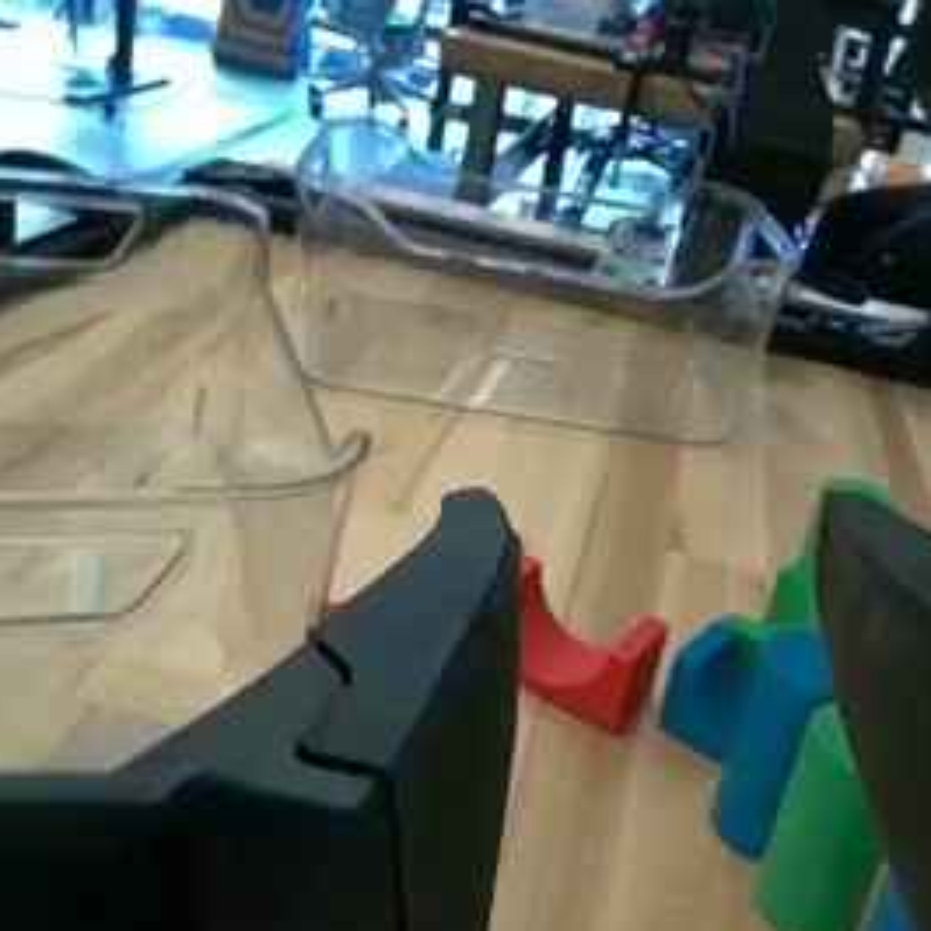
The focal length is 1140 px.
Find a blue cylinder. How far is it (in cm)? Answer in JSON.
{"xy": [789, 691], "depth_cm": 32.2}
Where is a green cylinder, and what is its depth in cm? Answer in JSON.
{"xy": [820, 855], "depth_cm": 29.1}
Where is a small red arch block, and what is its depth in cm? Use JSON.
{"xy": [589, 677], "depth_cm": 36.7}
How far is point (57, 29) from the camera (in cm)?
404.2
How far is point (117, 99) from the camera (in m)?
3.956
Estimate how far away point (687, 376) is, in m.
0.637
